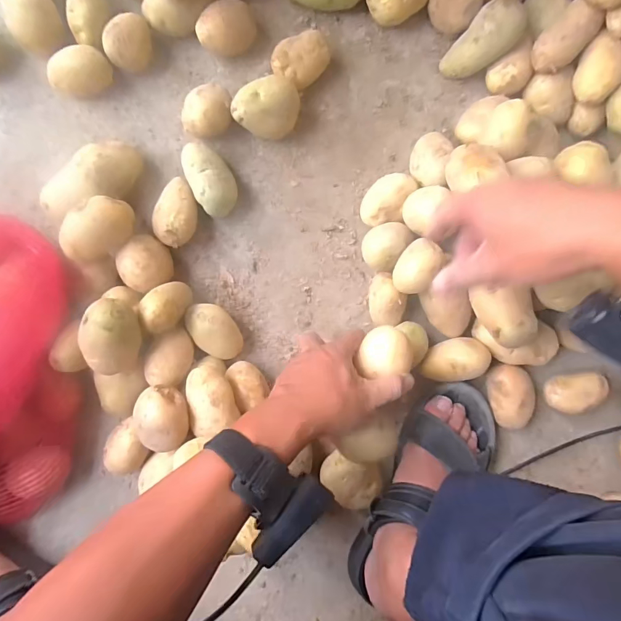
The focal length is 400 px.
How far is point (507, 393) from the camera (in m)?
0.463
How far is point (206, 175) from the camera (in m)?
0.441
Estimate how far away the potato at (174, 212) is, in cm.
45.7
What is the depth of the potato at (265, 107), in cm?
45.4
